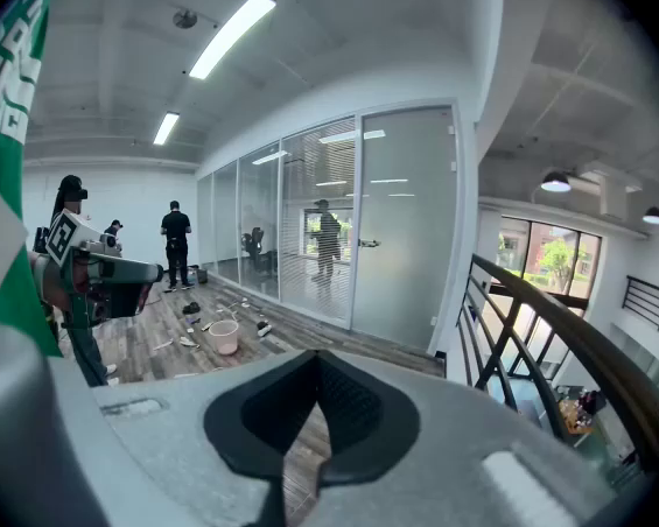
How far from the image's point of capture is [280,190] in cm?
201.6

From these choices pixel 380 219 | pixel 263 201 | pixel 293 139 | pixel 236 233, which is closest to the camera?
pixel 380 219

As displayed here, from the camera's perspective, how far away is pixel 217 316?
6.203ft

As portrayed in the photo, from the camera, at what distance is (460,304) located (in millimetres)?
1244

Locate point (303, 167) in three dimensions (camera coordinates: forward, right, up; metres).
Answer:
(1.809, -0.276, 1.072)

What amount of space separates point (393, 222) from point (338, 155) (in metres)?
0.844

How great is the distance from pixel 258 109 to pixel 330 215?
212.6 cm

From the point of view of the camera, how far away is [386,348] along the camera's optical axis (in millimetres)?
1560

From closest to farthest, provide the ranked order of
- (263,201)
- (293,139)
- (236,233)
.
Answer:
(293,139) → (263,201) → (236,233)

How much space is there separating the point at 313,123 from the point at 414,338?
8.056 ft

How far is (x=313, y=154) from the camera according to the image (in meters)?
1.723

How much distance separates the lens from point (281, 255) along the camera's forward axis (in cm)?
220.0

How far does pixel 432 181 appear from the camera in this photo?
1.248 m

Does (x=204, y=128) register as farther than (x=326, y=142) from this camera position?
Yes

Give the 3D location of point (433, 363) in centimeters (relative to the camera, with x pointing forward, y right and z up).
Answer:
(132.8, 92.0, -87.1)

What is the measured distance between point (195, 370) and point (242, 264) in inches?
74.23

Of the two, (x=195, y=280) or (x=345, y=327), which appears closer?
(x=345, y=327)

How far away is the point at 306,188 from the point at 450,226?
145.3 cm

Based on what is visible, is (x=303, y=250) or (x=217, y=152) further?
(x=217, y=152)

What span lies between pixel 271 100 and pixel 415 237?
2608 mm

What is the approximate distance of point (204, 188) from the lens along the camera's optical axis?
317.1 centimetres

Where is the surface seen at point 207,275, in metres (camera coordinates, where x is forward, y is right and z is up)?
(3.040, -2.411, -0.247)

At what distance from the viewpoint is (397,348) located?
5.090 feet
